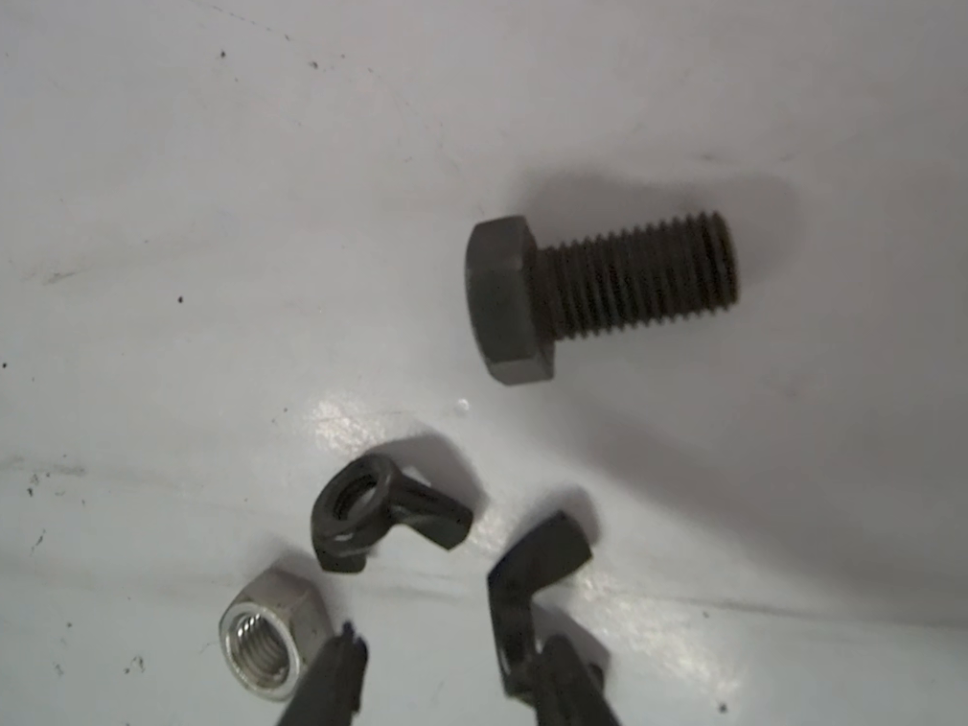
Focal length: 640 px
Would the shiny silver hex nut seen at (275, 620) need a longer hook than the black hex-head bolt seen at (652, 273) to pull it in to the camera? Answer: yes
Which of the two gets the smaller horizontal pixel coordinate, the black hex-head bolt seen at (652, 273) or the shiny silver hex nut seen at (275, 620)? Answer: the shiny silver hex nut
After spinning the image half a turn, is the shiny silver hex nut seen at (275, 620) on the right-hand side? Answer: yes
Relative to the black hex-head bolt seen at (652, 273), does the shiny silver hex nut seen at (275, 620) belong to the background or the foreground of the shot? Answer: the background
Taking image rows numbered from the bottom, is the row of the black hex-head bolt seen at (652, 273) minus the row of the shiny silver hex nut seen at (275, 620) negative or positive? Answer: positive
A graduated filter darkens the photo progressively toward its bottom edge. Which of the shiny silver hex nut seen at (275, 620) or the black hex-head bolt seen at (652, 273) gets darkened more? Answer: the shiny silver hex nut
